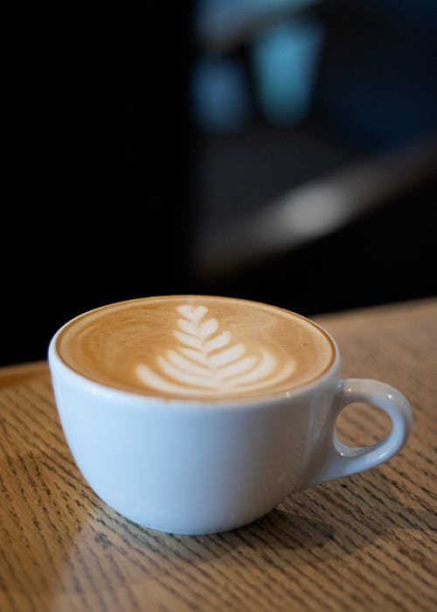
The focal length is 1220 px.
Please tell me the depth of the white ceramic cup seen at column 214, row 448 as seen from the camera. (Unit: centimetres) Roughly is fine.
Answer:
Approximately 40 cm.
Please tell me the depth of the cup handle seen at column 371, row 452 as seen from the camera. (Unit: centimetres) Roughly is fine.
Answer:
Approximately 44 cm.
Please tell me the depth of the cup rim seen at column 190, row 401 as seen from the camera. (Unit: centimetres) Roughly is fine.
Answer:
Approximately 39 cm.
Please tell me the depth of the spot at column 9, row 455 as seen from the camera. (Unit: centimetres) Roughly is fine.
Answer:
Approximately 48 cm.
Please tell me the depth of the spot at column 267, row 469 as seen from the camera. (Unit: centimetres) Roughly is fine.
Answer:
Approximately 41 cm.
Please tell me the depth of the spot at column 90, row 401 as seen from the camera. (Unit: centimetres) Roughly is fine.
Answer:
Approximately 40 cm.
